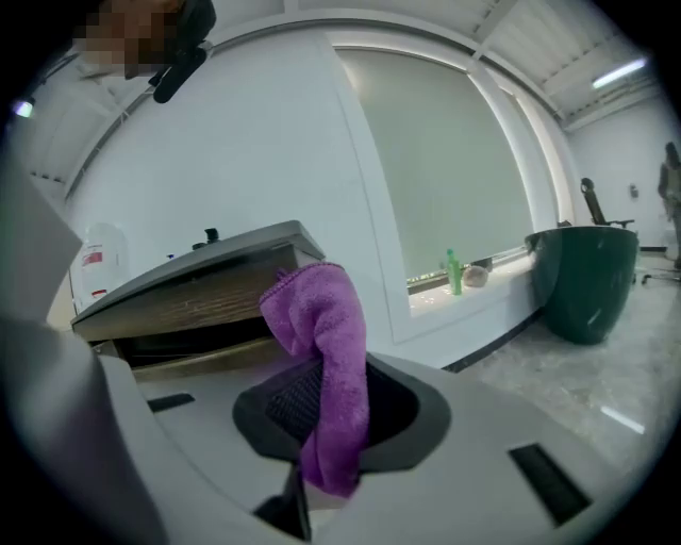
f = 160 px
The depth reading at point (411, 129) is 0.719 m.
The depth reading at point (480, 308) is 0.690 m.
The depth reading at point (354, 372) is 0.084 m.
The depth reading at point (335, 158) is 0.571 m.
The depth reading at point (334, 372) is 0.084 m.
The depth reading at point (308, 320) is 0.101 m.
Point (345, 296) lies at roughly 0.100 m from the camera.
